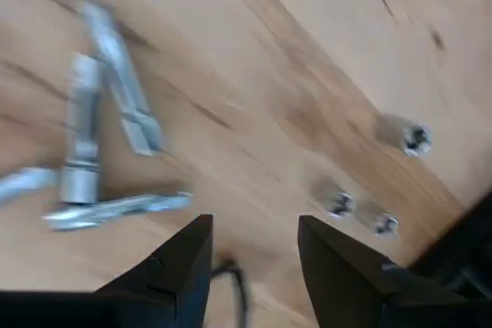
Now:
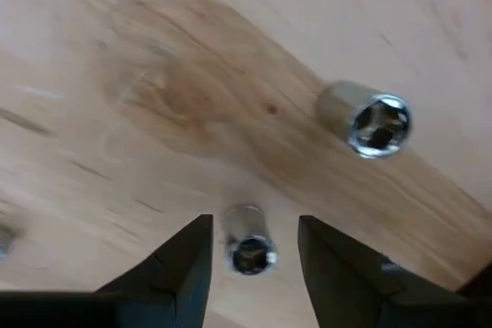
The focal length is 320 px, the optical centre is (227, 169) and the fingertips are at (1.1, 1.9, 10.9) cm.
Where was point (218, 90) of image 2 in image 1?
[329, 114]
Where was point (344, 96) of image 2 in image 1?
[392, 123]
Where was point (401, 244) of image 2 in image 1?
[407, 214]
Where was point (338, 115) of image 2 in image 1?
[389, 133]
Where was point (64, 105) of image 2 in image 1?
[244, 113]
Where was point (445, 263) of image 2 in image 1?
[427, 226]
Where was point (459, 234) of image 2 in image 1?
[436, 207]
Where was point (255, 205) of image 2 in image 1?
[334, 182]
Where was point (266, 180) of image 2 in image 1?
[343, 167]
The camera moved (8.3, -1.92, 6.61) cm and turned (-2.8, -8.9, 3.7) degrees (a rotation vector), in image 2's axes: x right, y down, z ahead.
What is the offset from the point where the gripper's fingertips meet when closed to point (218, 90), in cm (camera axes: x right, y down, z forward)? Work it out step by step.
Match in image 1: (329, 114)
Lens distortion: small
With the camera's turn undone = (329, 114) rotated by (2.8, 8.9, -3.7) degrees = (384, 85)
Disparity in x = 384 - 218 = 166 px
Pixels from centre = 384 - 227 = 157 px
Depth = (focal length * move right - pixels from centre * move ahead) / disparity = (320 * 8.3 - 157 * 6.61) / 166 = (2656 - 1037.77) / 166 = 1618.23 / 166 = 9.7 cm
Right of the camera = (x - centre x) * depth / focal length = (218 - 227) * 9.7 / 320 = -0.3 cm
Down from the camera = (y - centre y) * depth / focal length = (90 - 169) * 9.7 / 320 = -2.4 cm
From the fingertips = (right, down, depth) - fingertips = (-0.3, -2.4, 9.7) - (1.1, 1.9, 10.9) = (-1.4, -4.3, -1.2) cm
Would closing now pinch that exact spot? no
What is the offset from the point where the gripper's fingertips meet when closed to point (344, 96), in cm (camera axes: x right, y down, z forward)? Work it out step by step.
Match in image 1: (392, 123)
Lens distortion: small
With the camera's turn undone = (392, 123) rotated by (2.8, 8.9, -3.7) degrees = (459, 88)
Disparity in x = 459 - 344 = 115 px
Pixels from centre = 459 - 227 = 232 px
Depth = (focal length * move right - pixels from centre * move ahead) / disparity = (320 * 8.3 - 232 * 6.61) / 115 = (2656 - 1533.52) / 115 = 1122.48 / 115 = 9.8 cm
Right of the camera = (x - centre x) * depth / focal length = (344 - 227) * 9.8 / 320 = 3.6 cm
Down from the camera = (y - centre y) * depth / focal length = (96 - 169) * 9.8 / 320 = -2.2 cm
From the fingertips = (right, down, depth) - fingertips = (3.6, -2.2, 9.8) - (1.1, 1.9, 10.9) = (2.5, -4.1, -1.1) cm
Would closing now pinch that exact spot? no
